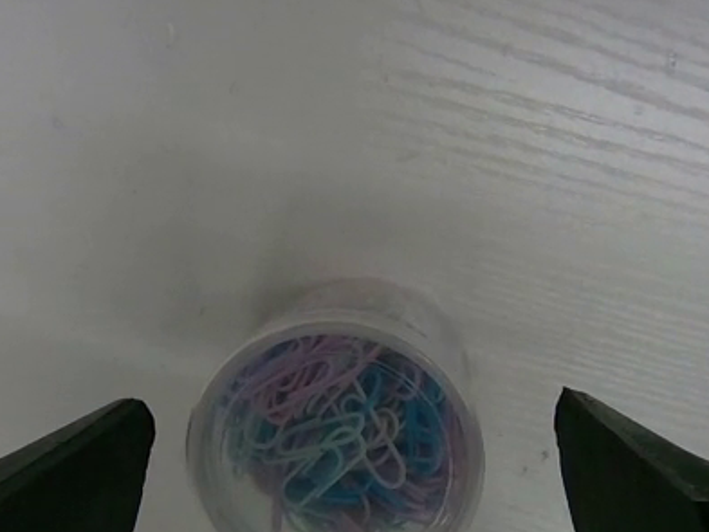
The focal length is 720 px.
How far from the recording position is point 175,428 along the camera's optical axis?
0.19 meters

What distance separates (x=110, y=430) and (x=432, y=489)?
0.202 ft

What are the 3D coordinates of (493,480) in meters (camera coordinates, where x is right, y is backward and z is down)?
(0.037, -0.186, 0.058)

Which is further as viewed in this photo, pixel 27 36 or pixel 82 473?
pixel 27 36

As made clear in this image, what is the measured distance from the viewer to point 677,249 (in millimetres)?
174

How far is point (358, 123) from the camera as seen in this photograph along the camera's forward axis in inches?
7.01

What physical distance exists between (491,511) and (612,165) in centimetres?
9.5

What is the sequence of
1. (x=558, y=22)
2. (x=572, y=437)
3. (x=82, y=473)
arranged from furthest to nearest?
(x=558, y=22), (x=572, y=437), (x=82, y=473)

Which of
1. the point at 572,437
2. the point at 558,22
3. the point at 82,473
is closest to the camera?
the point at 82,473

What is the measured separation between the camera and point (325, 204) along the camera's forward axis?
0.595ft

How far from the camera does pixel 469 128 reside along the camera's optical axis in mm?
176

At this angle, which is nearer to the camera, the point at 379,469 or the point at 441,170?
the point at 379,469

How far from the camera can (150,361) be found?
191 millimetres

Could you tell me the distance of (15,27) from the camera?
18.3 centimetres

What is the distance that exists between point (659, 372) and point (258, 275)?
106mm

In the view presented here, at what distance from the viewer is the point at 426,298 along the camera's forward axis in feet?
0.60

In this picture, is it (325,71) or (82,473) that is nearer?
(82,473)

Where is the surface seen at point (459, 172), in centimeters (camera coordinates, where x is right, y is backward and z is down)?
(2.6, -17.7, -2.3)

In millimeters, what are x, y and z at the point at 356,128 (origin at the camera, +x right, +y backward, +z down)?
(1, -178, -33)

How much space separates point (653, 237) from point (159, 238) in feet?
0.41

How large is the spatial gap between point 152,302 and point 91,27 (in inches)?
2.74

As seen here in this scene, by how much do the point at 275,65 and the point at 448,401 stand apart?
0.09 meters

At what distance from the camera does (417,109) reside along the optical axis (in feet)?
0.58
